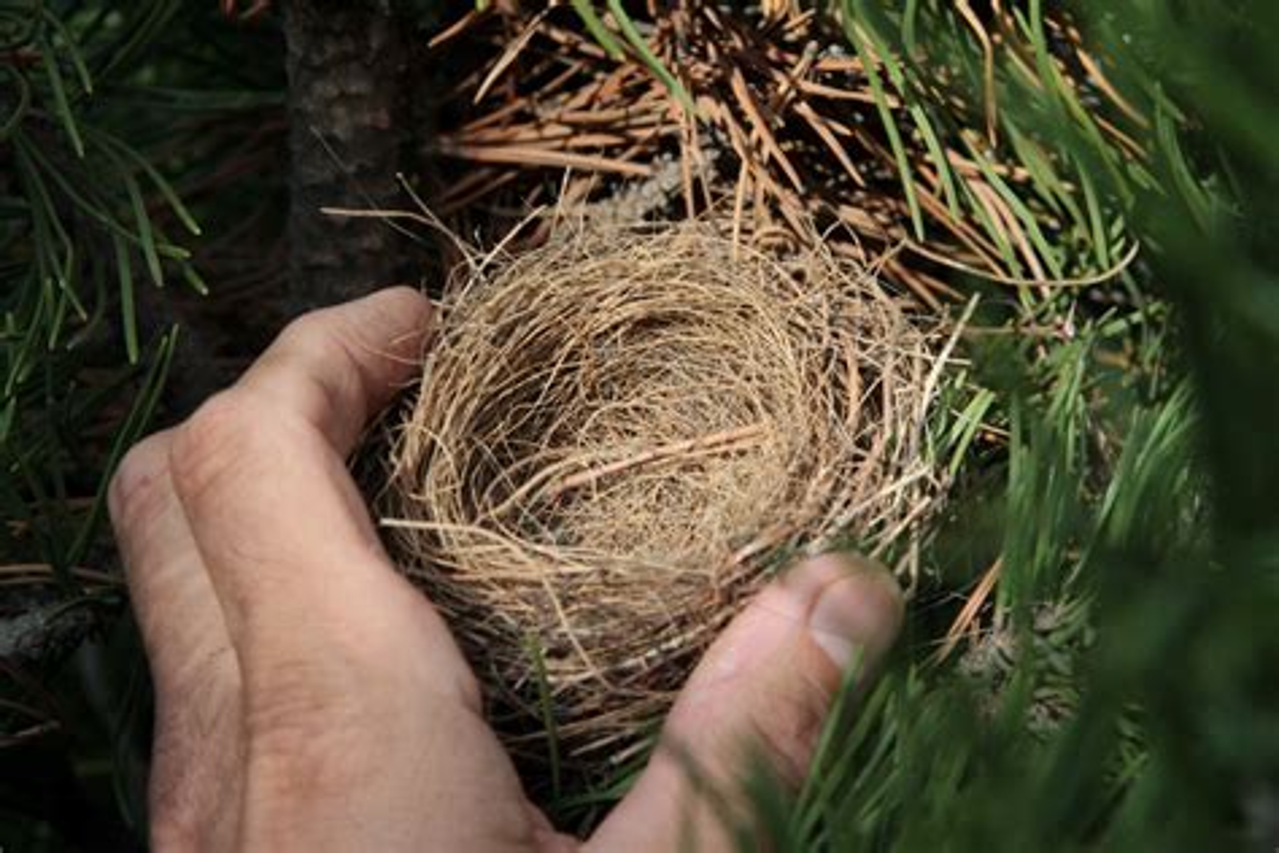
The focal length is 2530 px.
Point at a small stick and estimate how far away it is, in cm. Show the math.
Location: (662, 454)
Endpoints: (551, 492), (762, 427)
Apparent size = sqrt((762 - 551)^2 + (492 - 427)^2) = 221 px
True size: about 3.7 cm
Depth = focal length * true size / apparent size = 2530 * 3.7 / 221 = 42.4 cm
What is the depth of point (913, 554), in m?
0.366
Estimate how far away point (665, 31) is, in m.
0.407
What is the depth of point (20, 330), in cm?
40.4
